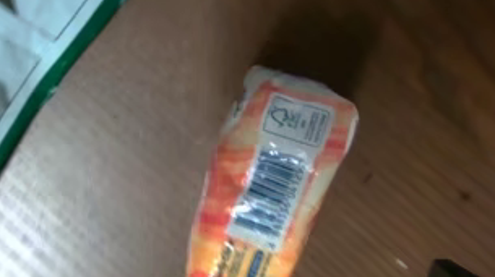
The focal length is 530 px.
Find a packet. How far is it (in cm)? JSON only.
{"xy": [286, 135], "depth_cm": 14.7}
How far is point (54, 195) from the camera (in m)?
0.205
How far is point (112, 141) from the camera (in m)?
0.201
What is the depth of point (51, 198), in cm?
20.5
